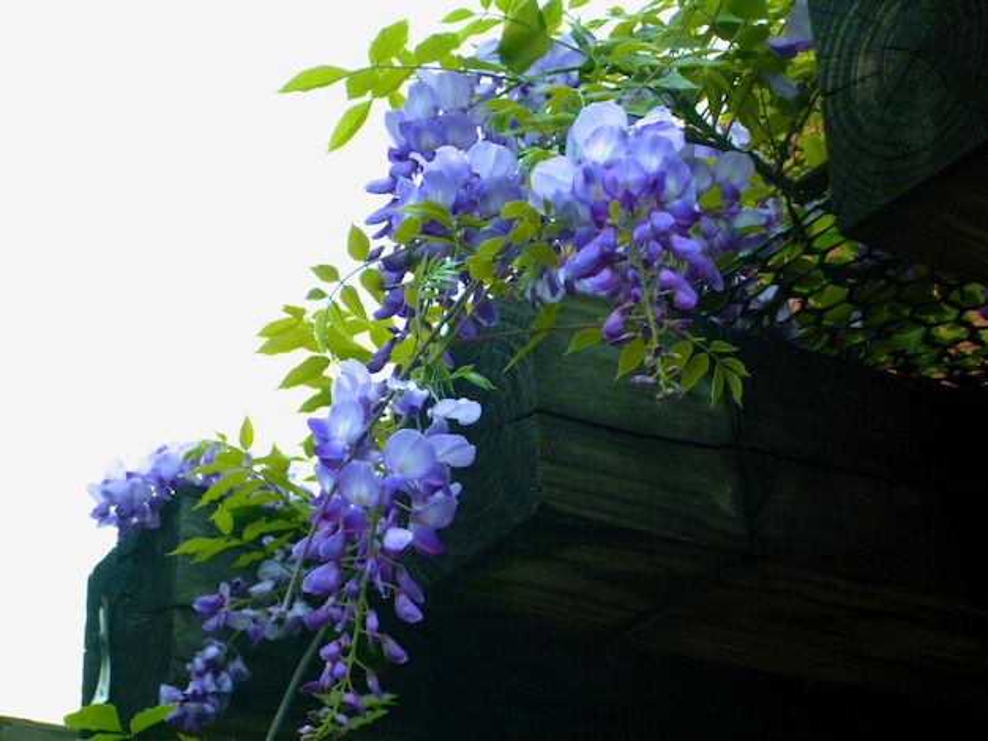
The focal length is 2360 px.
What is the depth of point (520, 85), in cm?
152.1
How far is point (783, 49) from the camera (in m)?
1.531
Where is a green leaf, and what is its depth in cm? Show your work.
Location: (314, 79)
Endpoints: (278, 90), (348, 70)
Size in the image = √((348 - 278)² + (90 - 70)²) = 73 px
Actual size ≈ 4.5 cm
Distance from the camera = focal length × actual size / size in the image = 2360 × 4.5 / 73 = 145.5 cm
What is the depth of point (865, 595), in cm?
149.9
